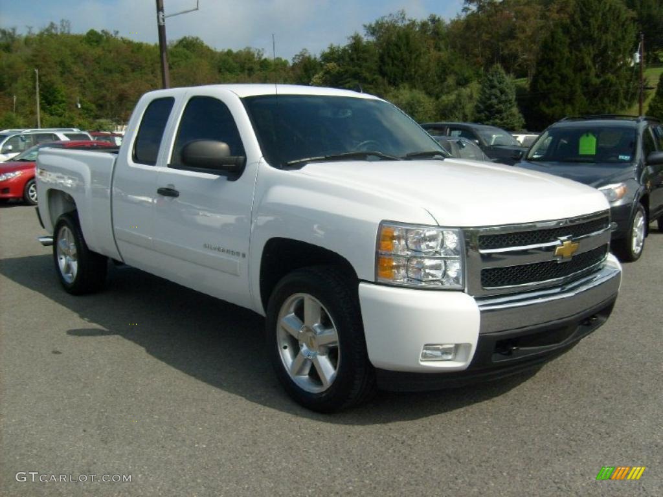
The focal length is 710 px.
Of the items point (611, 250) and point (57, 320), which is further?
point (611, 250)

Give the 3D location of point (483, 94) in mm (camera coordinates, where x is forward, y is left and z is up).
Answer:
(47969, -10297, 10428)

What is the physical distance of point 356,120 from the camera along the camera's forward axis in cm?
509

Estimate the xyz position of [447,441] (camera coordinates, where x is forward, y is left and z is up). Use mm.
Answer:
(3654, -600, -995)

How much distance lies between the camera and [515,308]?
3615mm

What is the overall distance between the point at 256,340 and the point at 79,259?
2146mm

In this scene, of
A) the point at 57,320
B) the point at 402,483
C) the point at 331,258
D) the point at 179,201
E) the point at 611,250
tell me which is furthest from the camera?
the point at 611,250

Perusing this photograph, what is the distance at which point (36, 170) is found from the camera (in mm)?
7355

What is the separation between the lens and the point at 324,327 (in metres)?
4.00

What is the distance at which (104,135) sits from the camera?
23594mm

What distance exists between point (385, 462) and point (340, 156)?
2022 millimetres

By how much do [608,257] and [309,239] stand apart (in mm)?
2084

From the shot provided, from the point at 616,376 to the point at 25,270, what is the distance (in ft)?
21.5

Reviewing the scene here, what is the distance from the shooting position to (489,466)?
3.37 meters

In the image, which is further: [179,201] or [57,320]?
[57,320]

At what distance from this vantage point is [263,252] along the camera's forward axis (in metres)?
4.28

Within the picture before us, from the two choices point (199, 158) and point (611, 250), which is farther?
point (611, 250)

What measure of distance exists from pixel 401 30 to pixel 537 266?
73.9 metres

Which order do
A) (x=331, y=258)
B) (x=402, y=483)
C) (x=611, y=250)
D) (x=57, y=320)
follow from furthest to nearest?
(x=611, y=250) > (x=57, y=320) > (x=331, y=258) > (x=402, y=483)

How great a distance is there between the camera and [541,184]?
4262 mm

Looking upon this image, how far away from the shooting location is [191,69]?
53.6ft

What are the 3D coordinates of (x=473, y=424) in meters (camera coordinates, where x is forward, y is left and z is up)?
(3.84, -0.77, -0.96)

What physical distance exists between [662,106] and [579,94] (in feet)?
55.0
